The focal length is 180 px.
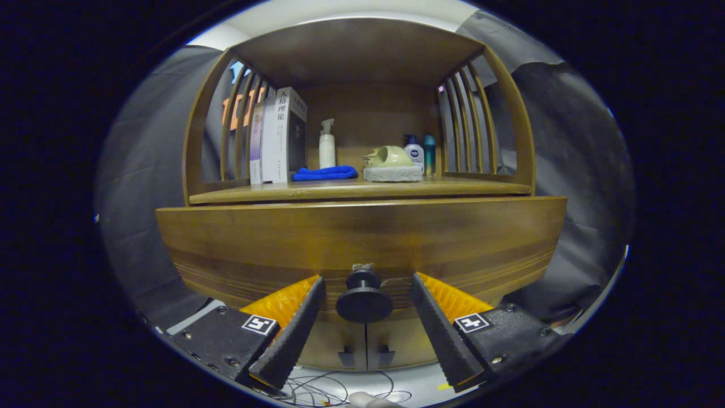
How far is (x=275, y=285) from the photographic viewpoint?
142 millimetres

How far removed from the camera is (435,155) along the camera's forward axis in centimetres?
52.1

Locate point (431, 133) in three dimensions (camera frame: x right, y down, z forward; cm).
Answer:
(20.4, -26.9, 51.8)

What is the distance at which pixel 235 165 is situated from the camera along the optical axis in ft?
1.017

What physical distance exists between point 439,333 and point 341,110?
606 mm

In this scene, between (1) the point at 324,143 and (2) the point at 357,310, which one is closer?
(2) the point at 357,310

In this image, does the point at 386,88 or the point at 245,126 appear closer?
the point at 245,126

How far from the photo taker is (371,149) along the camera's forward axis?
1.720ft

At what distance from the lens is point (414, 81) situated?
44.5cm

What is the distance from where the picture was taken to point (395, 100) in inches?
19.26

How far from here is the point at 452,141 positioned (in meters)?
0.469

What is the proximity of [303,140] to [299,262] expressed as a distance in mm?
454

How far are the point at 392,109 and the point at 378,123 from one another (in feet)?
0.241

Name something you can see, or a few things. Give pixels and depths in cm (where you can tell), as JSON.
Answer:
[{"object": "grey sponge block", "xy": [393, 174], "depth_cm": 22.7}, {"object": "wooden cabinet", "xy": [362, 237]}, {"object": "folded blue cloth", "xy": [324, 173], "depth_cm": 38.7}, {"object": "round dark knob", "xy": [363, 297]}, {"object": "white spray bottle", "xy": [327, 144], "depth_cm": 46.6}]

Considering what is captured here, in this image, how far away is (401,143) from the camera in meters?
0.523

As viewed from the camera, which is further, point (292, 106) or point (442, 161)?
point (442, 161)

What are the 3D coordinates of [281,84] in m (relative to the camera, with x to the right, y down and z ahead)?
(-0.278, -0.453, 0.403)

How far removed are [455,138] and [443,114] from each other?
12.2cm
